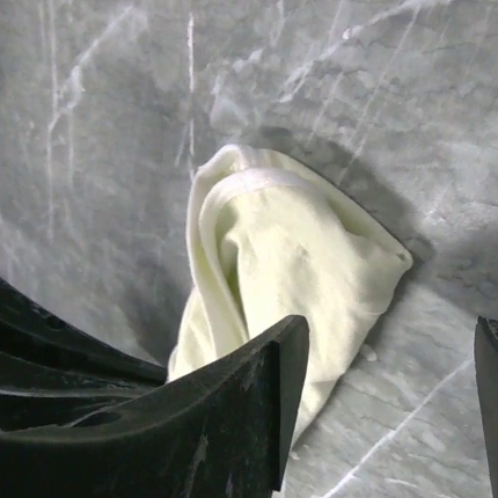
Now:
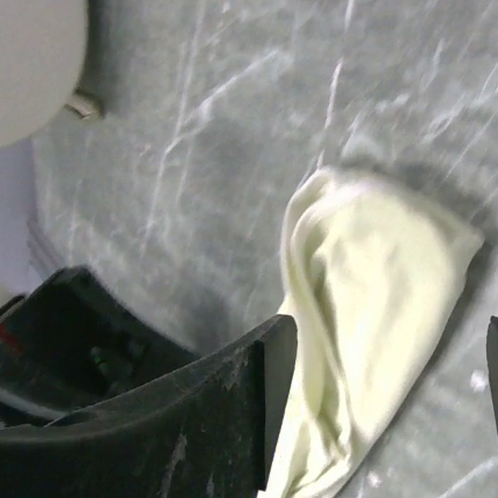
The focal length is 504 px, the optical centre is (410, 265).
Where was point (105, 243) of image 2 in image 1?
[16, 231]
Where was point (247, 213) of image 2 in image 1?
[135, 191]
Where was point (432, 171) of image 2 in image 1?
[296, 134]
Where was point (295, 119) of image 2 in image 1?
[161, 85]
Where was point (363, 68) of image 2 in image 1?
[214, 22]
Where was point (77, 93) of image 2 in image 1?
out of view
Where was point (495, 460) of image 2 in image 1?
[394, 432]
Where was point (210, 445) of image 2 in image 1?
on the gripper
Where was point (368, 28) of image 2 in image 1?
out of view
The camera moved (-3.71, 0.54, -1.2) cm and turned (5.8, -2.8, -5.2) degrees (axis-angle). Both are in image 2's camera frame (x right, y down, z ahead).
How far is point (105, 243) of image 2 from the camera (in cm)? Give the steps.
Same point in image 1: (16, 231)
Lens distortion: too large to triangulate
Depth by eye ≈ 46.6 cm
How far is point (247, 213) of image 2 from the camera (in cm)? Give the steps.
Same point in image 1: (135, 191)
Lens distortion: small
Corrected for the turn = (135, 191) rotated by (-5.8, 2.8, 5.2) degrees = (174, 221)
Parallax in x = 174 − 247 = -73 px
Pixels from centre = 174 − 410 = -236 px
Depth = (focal length × move right − pixels from centre × move ahead) ÷ parallax = (504 × (-3.71) − (-236) × (-1.2)) ÷ (-73) = (-1869.84 − 283.2) ÷ (-73) = -2153.04 ÷ (-73) = 29.5 cm
